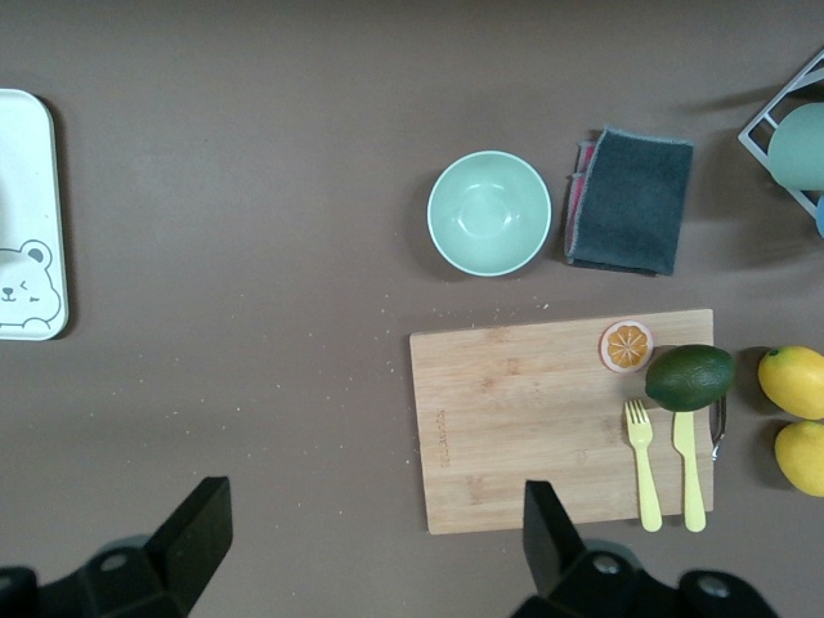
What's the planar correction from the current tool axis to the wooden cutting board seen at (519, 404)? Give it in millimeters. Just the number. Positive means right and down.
129, 88
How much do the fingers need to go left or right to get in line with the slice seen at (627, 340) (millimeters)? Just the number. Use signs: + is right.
242
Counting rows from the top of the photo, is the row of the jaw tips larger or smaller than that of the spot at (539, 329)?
larger
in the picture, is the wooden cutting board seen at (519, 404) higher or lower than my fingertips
higher
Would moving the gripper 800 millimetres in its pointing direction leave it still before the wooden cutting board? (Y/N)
N
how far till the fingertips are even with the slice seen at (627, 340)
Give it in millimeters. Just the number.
368
